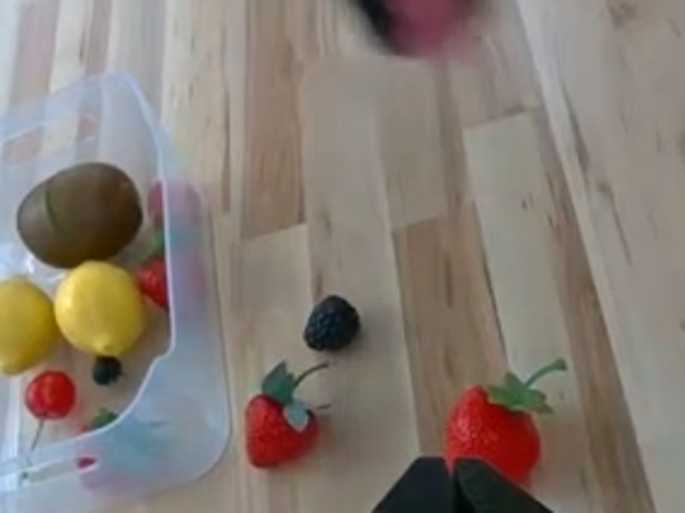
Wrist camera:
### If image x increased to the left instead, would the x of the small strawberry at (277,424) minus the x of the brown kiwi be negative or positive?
Negative.

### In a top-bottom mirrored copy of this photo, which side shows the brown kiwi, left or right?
Left.

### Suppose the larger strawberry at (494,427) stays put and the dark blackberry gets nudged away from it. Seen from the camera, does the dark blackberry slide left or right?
Left.

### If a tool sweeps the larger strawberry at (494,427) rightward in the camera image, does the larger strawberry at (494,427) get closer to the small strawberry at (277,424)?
No.

